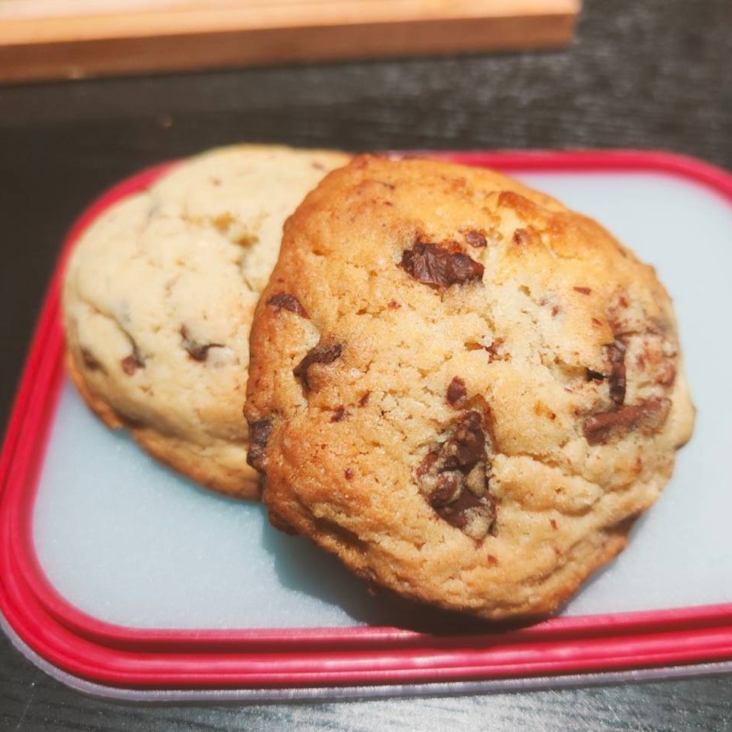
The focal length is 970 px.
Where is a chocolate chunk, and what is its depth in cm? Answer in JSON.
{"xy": [460, 478], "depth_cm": 16.6}
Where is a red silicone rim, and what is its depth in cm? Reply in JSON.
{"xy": [425, 649], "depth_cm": 18.1}
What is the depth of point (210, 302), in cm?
18.5
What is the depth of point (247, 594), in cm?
18.8
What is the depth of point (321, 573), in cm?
18.8
